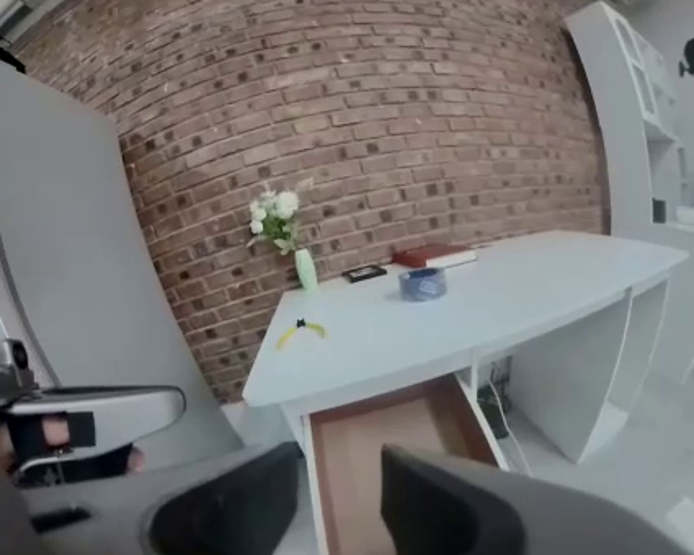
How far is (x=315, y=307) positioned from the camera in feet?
1.862

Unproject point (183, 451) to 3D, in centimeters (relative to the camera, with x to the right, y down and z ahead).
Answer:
(-45.6, 45.7, 49.4)

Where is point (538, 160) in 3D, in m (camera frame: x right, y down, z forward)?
(0.810, -0.536, 0.901)

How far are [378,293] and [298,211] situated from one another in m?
0.405

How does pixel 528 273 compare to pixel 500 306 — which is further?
pixel 528 273

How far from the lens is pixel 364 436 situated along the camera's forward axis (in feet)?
1.379

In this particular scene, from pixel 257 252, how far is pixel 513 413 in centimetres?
123.3

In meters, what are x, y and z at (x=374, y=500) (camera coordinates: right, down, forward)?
(0.051, 0.384, 0.321)

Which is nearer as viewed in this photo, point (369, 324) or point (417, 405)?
point (369, 324)

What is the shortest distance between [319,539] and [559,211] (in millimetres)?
1437

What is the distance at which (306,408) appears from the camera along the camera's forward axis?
331mm

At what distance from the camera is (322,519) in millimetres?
242

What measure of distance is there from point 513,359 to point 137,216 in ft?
5.053

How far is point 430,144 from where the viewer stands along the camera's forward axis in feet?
2.695

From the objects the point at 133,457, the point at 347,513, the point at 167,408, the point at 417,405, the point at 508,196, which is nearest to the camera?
the point at 167,408

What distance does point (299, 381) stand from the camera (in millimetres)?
285

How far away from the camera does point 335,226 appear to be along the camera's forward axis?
0.818 m

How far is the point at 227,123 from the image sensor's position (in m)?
0.703

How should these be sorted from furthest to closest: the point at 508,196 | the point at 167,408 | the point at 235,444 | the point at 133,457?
the point at 508,196, the point at 235,444, the point at 133,457, the point at 167,408

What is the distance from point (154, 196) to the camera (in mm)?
695

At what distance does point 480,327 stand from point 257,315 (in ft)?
2.349

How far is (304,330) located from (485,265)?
478 mm

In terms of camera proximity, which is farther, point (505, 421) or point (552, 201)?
point (552, 201)
